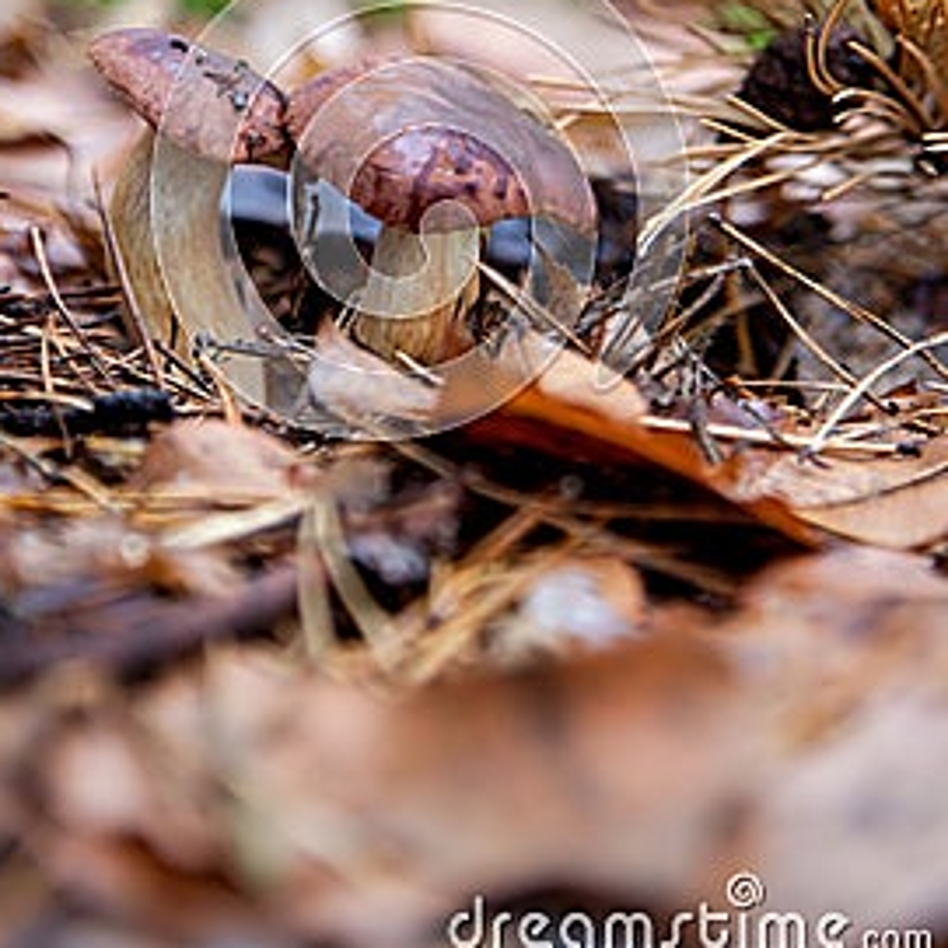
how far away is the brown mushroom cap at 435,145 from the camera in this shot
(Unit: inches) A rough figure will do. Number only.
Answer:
20
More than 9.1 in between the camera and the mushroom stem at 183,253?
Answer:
yes
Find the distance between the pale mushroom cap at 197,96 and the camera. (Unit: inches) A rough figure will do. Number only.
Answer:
21
